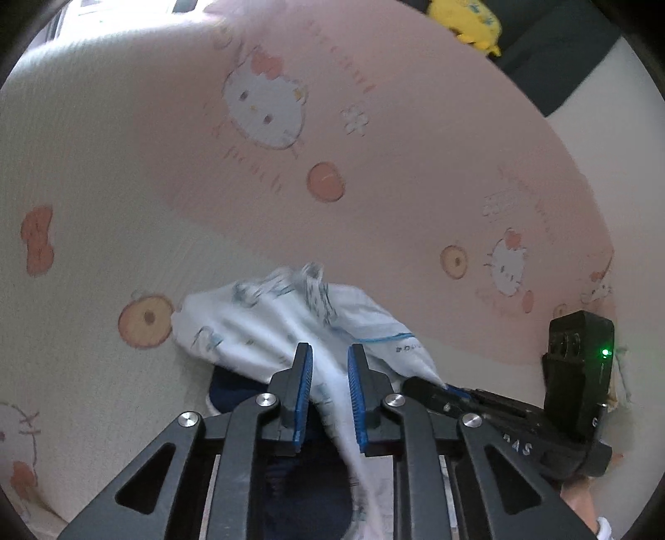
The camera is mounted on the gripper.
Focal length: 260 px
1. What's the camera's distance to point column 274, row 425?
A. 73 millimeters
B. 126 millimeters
A
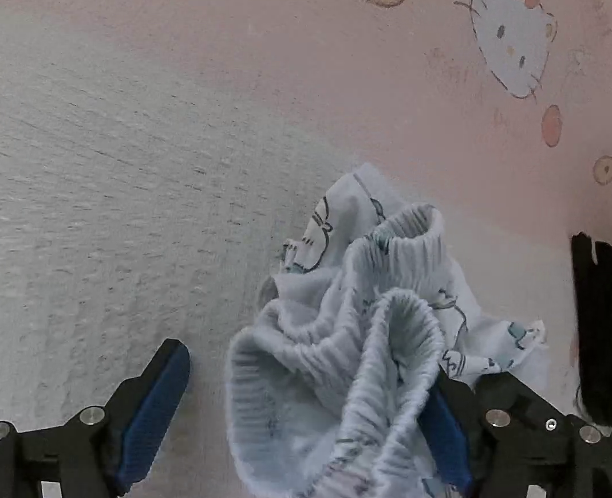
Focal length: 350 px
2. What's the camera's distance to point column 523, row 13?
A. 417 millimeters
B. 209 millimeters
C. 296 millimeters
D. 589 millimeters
C
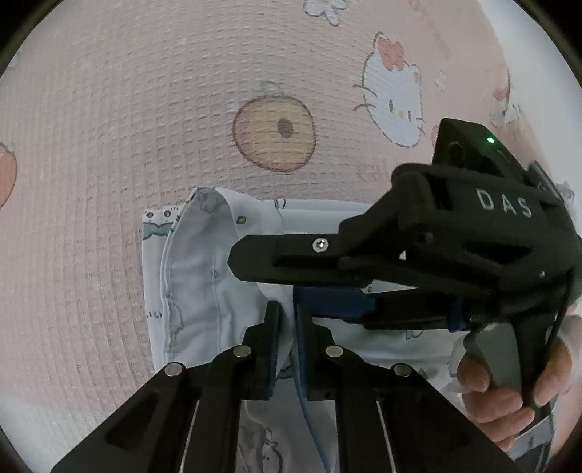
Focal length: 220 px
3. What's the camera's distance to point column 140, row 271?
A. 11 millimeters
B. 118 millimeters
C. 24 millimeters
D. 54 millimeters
B
